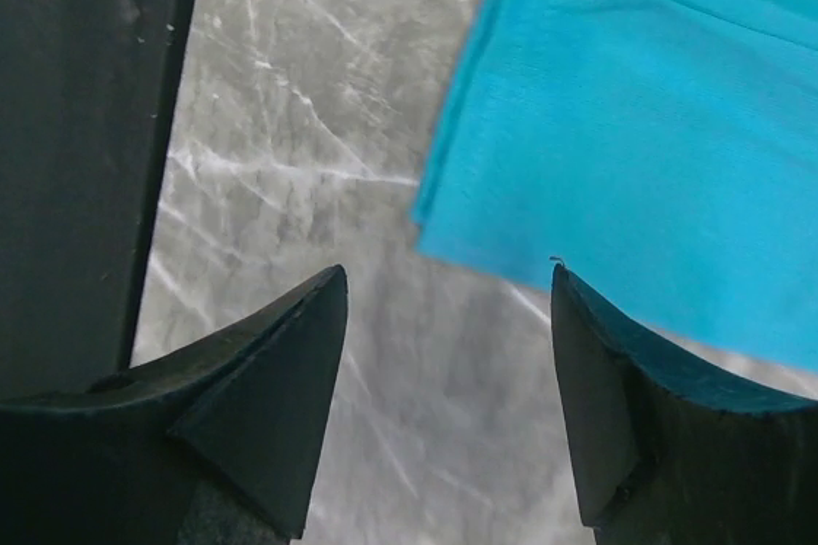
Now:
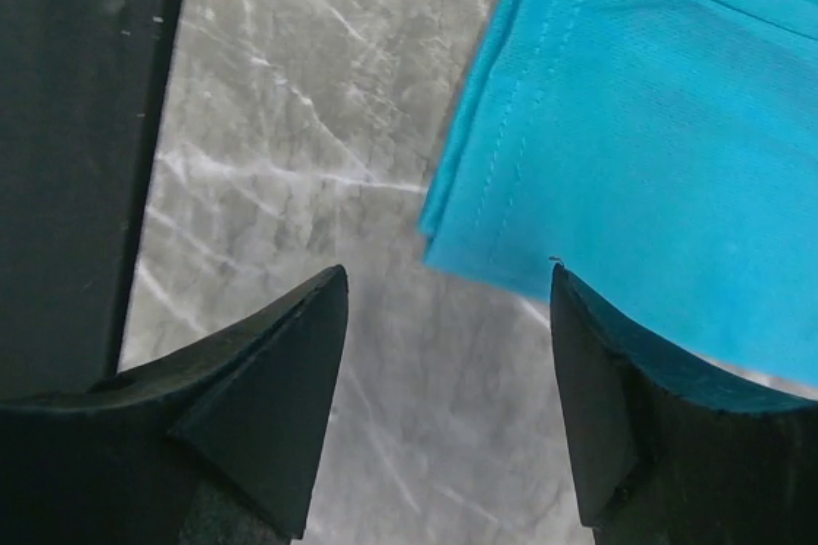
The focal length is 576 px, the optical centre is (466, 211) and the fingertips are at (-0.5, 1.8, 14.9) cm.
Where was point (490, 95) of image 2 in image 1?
[475, 92]
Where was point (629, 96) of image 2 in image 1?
[603, 91]
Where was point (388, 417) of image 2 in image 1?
[386, 402]
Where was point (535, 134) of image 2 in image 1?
[519, 128]
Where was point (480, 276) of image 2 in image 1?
[470, 263]
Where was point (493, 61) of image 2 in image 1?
[477, 60]
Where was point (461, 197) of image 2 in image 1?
[451, 188]
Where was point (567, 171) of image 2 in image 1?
[550, 162]
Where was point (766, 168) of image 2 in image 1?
[736, 157]
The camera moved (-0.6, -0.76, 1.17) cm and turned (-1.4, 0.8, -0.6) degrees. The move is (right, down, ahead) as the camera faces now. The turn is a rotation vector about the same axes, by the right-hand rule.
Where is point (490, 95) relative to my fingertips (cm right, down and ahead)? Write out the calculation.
Match in image 1: (475, 92)
Lens distortion: small
With the camera's turn undone = (475, 92) rotated by (1.4, -0.8, 0.6) degrees = (468, 77)
Shift in x = 468 − 490 = -22 px
Pixels from centre = 468 − 466 = 2 px
Depth = (focal length × move right − pixels from centre × move ahead) ÷ shift = (576 × (-0.6) − 2 × 1.17) ÷ (-22) = (-345.6 − 2.34) ÷ (-22) = -347.94 ÷ (-22) = 15.8 cm
Right of the camera = (x − centre x) × depth ÷ focal length = (490 − 466) × 15.8 ÷ 576 = 0.7 cm
Down from the camera = (y − centre y) × depth ÷ focal length = (95 − 211) × 15.8 ÷ 576 = -3.2 cm
Offset = (right, down, depth) − fingertips = (0.7, -3.2, 15.8) − (-0.5, 1.8, 14.9) = (1.2, -5.0, 0.9) cm
Would the fingertips close on that exact spot? no
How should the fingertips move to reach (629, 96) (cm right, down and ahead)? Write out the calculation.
Match in image 1: (603, 91)
Lens distortion: small
With the camera's turn undone = (603, 91) rotated by (1.4, -0.8, 0.6) degrees = (597, 78)
Shift in x = 597 − 629 = -32 px
Pixels from centre = 597 − 466 = 131 px
Depth = (focal length × move right − pixels from centre × move ahead) ÷ shift = (576 × (-0.6) − 131 × 1.17) ÷ (-32) = (-345.6 − 153.27) ÷ (-32) = -498.87 ÷ (-32) = 15.6 cm
Right of the camera = (x − centre x) × depth ÷ focal length = (629 − 466) × 15.6 ÷ 576 = 4.4 cm
Down from the camera = (y − centre y) × depth ÷ focal length = (96 − 211) × 15.6 ÷ 576 = -3.1 cm
Offset = (right, down, depth) − fingertips = (4.4, -3.1, 15.6) − (-0.5, 1.8, 14.9) = (4.9, -4.9, 0.7) cm
Would the fingertips close on that exact spot? no
